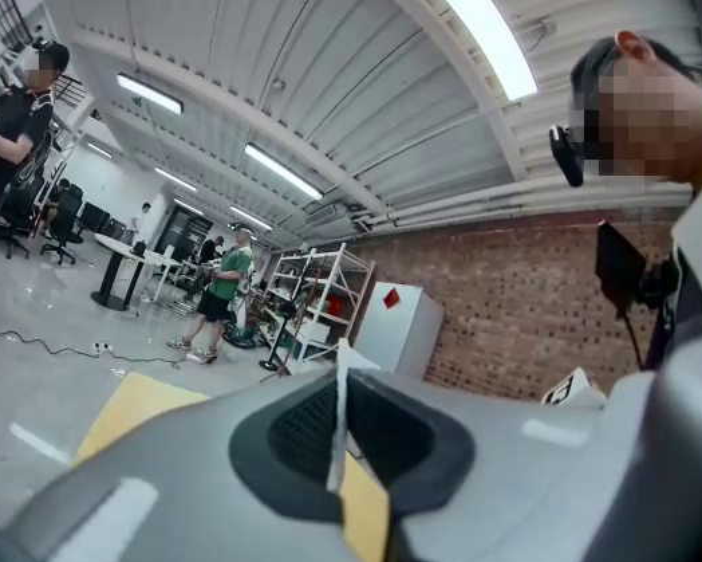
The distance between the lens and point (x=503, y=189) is 1.446 metres.
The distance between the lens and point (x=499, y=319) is 1.530 metres.
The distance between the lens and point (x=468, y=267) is 1.923 metres.
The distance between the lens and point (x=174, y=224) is 4.209 metres.
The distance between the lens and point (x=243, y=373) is 2.077 metres.
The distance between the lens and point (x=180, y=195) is 4.159 metres.
